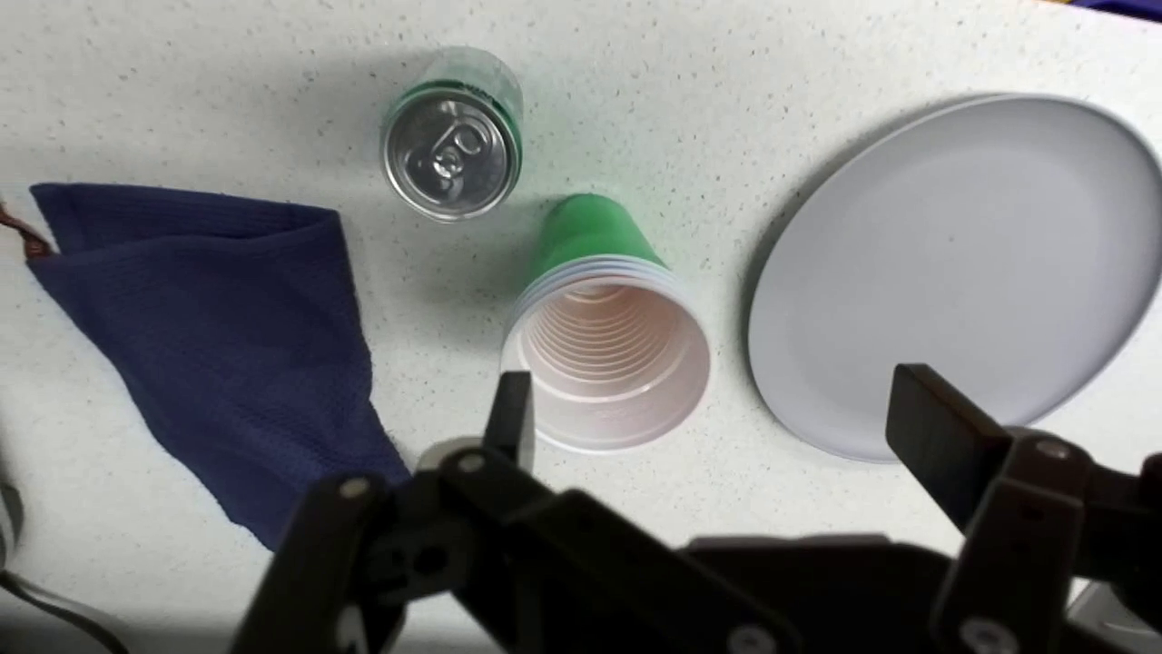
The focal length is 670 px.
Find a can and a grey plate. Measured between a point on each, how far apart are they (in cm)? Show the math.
Can: at (449, 123), depth ≈ 25.8 cm
Grey plate: at (966, 257), depth ≈ 41.0 cm
Gap across the image ≈ 28.9 cm
Depth gap = 41.0 − 25.8 = 15.2 cm
Straight-line distance = √(gap across the image² + depth gap²) = √(28.9² + 15.2²) = 32.7 cm
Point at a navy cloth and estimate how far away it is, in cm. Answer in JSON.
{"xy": [200, 282], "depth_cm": 37.8}
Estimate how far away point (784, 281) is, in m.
0.41
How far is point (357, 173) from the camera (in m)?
0.36
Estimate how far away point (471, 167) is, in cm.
26.7
